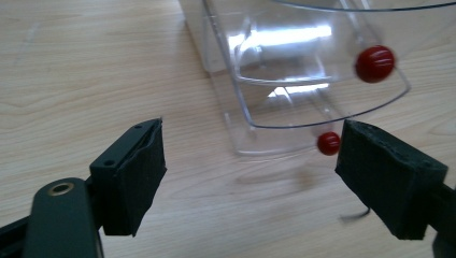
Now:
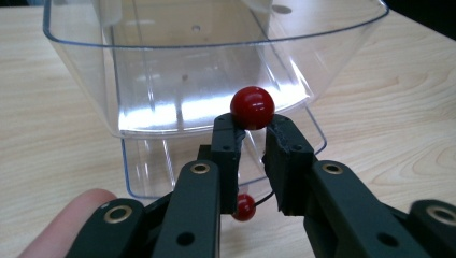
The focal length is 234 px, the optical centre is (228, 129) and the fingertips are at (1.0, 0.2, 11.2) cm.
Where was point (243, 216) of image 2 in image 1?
[329, 151]
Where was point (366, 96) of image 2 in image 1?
[418, 55]
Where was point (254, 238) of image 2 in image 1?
[321, 174]
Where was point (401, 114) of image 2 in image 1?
[453, 73]
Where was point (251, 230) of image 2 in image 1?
[318, 167]
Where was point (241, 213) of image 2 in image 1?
[327, 148]
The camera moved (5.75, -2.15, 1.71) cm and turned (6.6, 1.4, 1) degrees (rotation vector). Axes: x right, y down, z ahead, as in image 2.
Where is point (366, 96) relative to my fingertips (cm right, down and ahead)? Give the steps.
In image 1: (418, 55)
Lens distortion: small
Without the rotation = (418, 55) rotated by (-6.6, -1.4, -1) degrees = (402, 82)
Shift in x = 402 − 366 = 36 px
Pixels from centre = 402 − 228 = 174 px
Depth = (focal length × move right − pixels from centre × move ahead) ÷ shift = (234 × 5.75 − 174 × 1.71) ÷ 36 = (1345.5 − 297.54) ÷ 36 = 1047.96 ÷ 36 = 29.1 cm
Right of the camera ≈ 17.3 cm
Down from the camera ≈ -4.2 cm
Offset = (right, down, depth) − fingertips = (17.3, -4.2, 29.1) − (1.0, 0.2, 11.2) = (16.3, -4.4, 17.9) cm
Between the fingers? no
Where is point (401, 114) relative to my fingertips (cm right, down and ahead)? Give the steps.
In image 1: (453, 73)
Lens distortion: small
Without the rotation = (453, 73) rotated by (-6.6, -1.4, -1) degrees = (437, 98)
Shift in x = 437 − 401 = 36 px
Pixels from centre = 437 − 228 = 209 px
Depth = (focal length × move right − pixels from centre × move ahead) ÷ shift = (234 × 5.75 − 209 × 1.71) ÷ 36 = (1345.5 − 357.39) ÷ 36 = 988.11 ÷ 36 = 27.4 cm
Right of the camera ≈ 20.5 cm
Down from the camera ≈ -1.8 cm
Offset = (right, down, depth) − fingertips = (20.5, -1.8, 27.4) − (1.0, 0.2, 11.2) = (19.5, -2.0, 16.2) cm
Between the fingers? no
